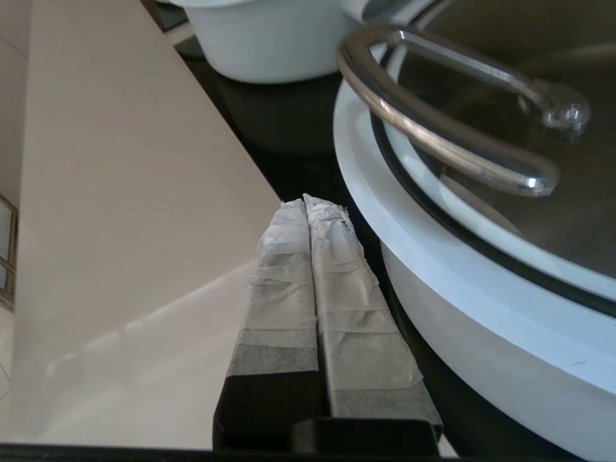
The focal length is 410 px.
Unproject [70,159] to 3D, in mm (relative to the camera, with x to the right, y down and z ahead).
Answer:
(-307, -93, 511)

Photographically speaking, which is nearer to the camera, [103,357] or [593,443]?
[593,443]

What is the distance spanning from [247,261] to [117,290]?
0.397ft

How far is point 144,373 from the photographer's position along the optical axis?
0.29m

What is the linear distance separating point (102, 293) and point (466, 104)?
334 mm

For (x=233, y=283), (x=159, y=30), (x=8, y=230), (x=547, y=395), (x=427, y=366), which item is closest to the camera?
(x=547, y=395)

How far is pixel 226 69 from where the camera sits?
520 mm

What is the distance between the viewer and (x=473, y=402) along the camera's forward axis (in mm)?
241

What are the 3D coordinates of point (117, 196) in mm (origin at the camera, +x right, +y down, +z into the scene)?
(-208, -38, 437)

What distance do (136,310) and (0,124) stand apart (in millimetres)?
1596

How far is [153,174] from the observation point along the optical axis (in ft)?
1.47

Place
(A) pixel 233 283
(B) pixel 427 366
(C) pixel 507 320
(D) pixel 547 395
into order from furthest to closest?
(A) pixel 233 283, (B) pixel 427 366, (D) pixel 547 395, (C) pixel 507 320

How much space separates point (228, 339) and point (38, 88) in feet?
2.14

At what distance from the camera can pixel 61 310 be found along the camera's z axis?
0.35m

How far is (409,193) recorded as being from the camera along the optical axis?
0.19 meters

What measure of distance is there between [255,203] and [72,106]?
1.373 ft

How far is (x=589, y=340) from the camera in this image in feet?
0.46

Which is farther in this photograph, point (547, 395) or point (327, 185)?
point (327, 185)

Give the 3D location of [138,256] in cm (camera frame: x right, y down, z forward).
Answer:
(-15.6, 2.4, 37.0)

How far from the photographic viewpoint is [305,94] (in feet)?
1.59

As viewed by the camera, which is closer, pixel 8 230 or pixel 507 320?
pixel 507 320

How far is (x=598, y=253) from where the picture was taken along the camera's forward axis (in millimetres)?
271

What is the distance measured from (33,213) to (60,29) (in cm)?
64.0
